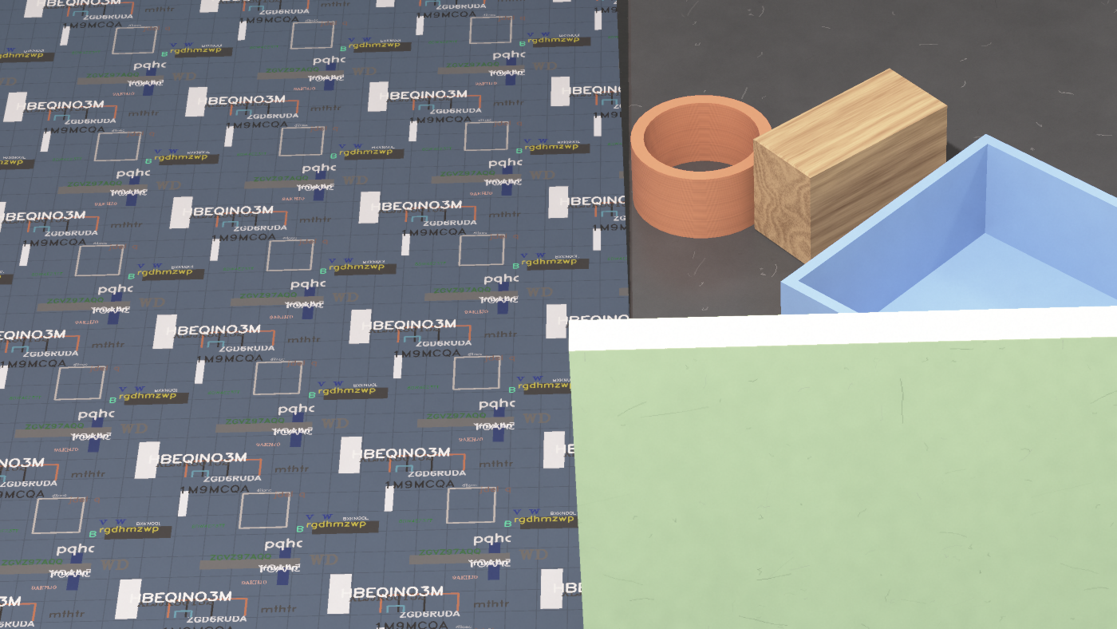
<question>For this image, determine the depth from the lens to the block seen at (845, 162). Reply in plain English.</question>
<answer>The block seen at (845, 162) is at a depth of 2.58 meters.</answer>
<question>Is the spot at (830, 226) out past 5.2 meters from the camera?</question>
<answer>no</answer>
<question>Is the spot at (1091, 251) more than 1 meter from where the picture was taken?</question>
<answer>yes</answer>
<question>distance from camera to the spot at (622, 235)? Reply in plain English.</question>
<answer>The distance between the lens and the spot at (622, 235) is 3.65 meters.</answer>
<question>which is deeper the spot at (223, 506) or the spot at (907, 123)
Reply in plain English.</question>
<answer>Given the spot at (223, 506) and the spot at (907, 123), the farther one from the lens is the spot at (223, 506).</answer>
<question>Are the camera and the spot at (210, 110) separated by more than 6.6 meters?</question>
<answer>no</answer>
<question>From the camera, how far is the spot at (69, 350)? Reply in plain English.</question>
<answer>The estimated depth of the spot at (69, 350) from the camera is 3.56 meters.</answer>
